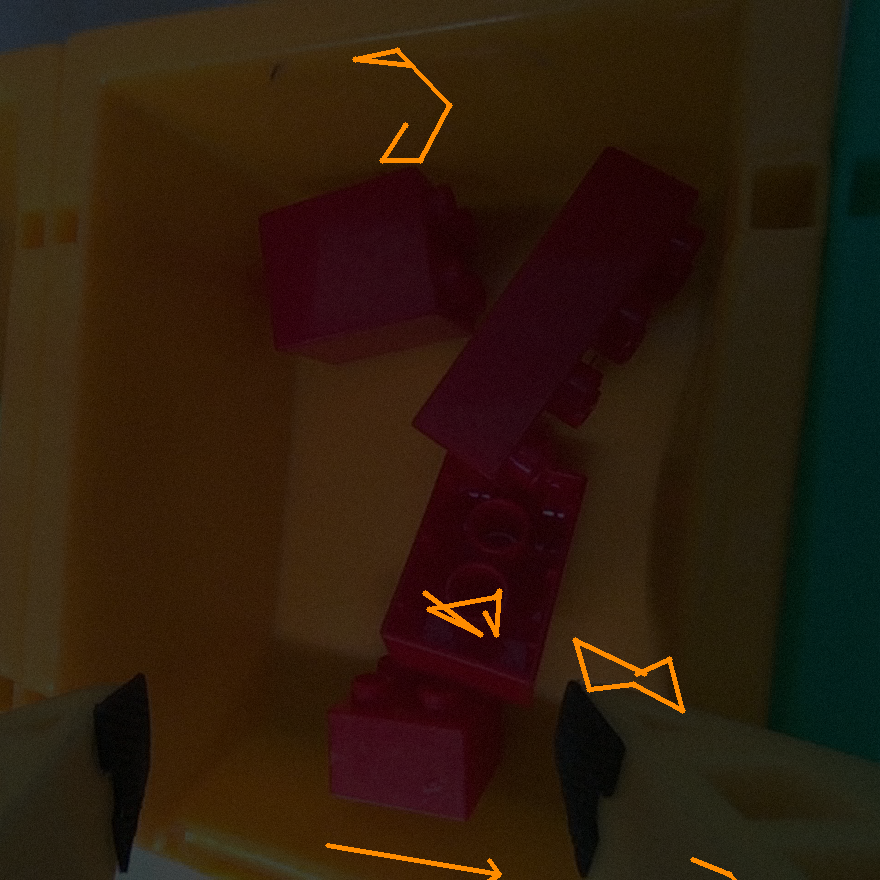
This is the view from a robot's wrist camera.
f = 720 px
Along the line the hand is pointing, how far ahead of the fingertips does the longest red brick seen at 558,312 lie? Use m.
0.062

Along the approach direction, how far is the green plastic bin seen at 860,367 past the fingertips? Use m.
0.007

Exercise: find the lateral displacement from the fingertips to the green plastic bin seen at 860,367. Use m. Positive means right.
0.057

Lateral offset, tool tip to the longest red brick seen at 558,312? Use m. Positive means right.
0.039

